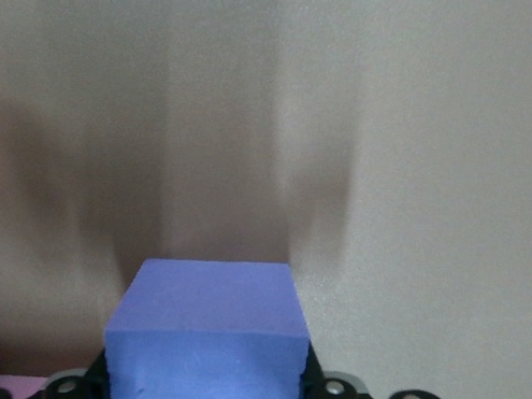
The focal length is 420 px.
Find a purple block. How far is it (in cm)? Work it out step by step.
Position in the image: (206, 338)
Edges: (108, 359), (305, 359)
Apparent size = 305 - 108 = 197 px
Real size ≈ 5.6 cm
Depth = focal length × real size / apparent size = 420 × 5.6 / 197 = 11.9 cm
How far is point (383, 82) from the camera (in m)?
0.155
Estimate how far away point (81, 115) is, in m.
0.158
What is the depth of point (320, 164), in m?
0.163
